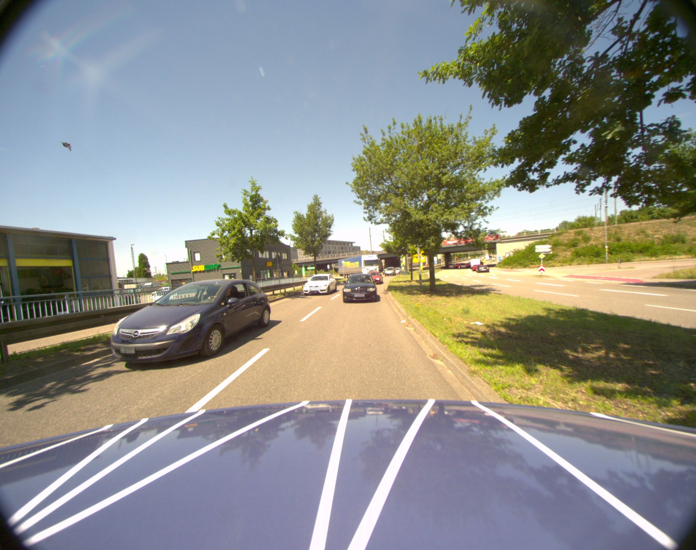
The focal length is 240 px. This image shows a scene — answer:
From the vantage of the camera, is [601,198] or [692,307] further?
[692,307]

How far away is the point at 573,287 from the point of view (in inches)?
611

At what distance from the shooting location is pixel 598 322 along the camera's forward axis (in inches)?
236

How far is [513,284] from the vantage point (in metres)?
19.4

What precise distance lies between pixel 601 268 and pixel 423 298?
34.7m

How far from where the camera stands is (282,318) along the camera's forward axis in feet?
30.5

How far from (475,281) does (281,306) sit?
744 inches

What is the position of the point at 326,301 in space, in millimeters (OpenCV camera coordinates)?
(-1336, 1354, 14112)

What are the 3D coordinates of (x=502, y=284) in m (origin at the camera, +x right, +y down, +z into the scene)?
(12.39, 0.54, 19.79)

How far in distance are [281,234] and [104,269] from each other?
1648cm

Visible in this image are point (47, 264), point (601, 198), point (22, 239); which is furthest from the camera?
point (47, 264)

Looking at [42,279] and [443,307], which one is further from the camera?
[42,279]

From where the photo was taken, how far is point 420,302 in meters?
10.9

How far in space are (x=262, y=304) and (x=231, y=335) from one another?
1.75m

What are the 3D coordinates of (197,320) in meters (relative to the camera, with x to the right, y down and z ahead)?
(-2.83, 0.79, 4.55)

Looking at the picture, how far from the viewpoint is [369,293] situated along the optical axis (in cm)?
1233

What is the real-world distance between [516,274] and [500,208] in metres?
23.3

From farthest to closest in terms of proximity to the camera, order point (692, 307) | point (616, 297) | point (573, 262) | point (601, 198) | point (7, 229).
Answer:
point (573, 262), point (7, 229), point (616, 297), point (692, 307), point (601, 198)

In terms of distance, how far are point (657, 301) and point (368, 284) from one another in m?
11.7

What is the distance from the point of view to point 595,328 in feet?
18.2

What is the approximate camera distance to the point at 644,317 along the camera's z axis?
6.95m

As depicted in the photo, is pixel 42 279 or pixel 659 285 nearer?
pixel 659 285

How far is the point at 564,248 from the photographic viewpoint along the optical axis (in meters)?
45.3
